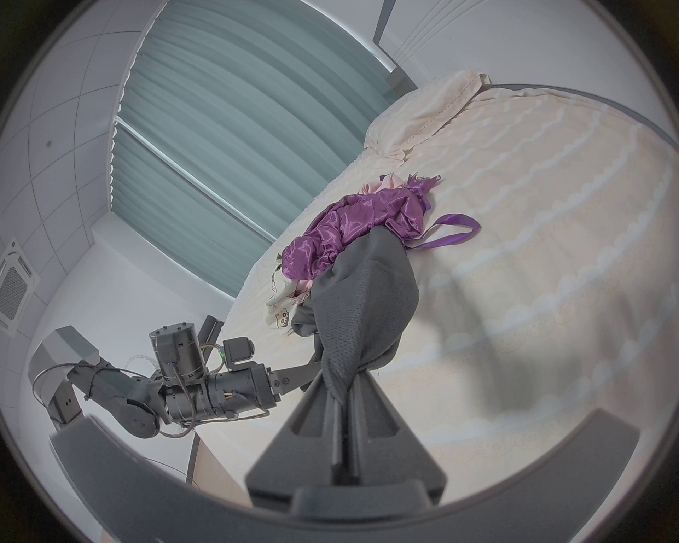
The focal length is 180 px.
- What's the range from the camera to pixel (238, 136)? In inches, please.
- Roughly 46.4 inches
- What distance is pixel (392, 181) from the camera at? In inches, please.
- Roughly 15.0 inches
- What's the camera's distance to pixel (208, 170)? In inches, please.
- Roughly 53.9 inches
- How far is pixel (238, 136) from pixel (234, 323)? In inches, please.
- Roughly 57.2 inches
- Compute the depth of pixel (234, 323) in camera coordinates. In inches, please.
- Roughly 38.9 inches
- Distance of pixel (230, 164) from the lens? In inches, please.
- Roughly 53.1 inches
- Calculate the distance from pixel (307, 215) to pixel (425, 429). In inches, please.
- Roughly 42.3 inches
